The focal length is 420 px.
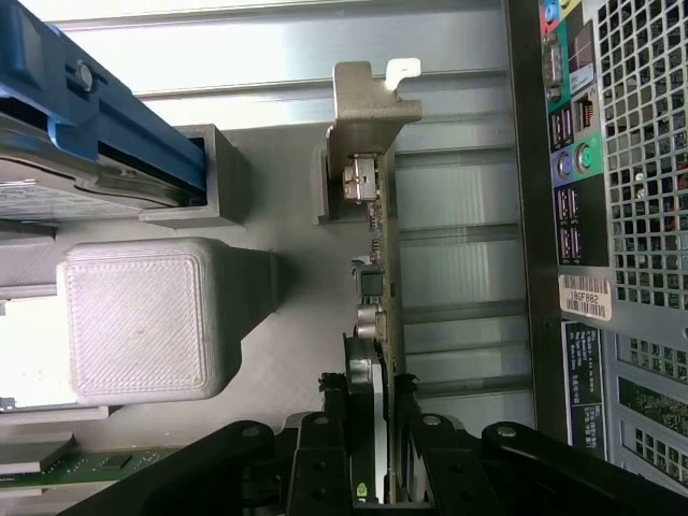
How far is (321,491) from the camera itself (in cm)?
7.4

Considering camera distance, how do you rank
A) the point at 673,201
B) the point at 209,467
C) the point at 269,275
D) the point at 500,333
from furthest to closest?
the point at 500,333
the point at 269,275
the point at 673,201
the point at 209,467

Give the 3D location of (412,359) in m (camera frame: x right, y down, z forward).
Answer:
(0.036, 0.050, 0.219)

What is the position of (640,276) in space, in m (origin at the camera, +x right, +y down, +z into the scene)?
(0.106, 0.005, 0.149)

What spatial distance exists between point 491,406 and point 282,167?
0.164 metres

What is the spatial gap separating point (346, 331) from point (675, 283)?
13.4cm

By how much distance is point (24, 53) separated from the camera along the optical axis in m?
0.068

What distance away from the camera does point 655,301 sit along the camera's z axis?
14.3 cm

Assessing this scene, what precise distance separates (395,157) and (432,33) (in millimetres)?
66

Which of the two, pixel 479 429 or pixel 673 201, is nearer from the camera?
pixel 673 201

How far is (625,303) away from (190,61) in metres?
0.226

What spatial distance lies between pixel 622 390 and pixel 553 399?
3.0 centimetres

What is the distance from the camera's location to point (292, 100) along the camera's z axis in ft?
0.708

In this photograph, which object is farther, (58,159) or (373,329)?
(373,329)

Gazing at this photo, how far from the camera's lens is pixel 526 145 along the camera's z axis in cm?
20.0

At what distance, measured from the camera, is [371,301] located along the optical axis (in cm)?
15.0

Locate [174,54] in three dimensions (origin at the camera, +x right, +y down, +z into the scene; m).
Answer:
(-0.086, -0.107, 0.215)

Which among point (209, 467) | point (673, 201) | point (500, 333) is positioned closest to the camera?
point (209, 467)

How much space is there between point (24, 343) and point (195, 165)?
0.402 feet

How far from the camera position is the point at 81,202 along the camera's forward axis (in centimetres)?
14.6

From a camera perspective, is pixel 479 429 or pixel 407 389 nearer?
pixel 407 389

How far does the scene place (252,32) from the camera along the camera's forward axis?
215 mm

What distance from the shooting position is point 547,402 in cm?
20.5
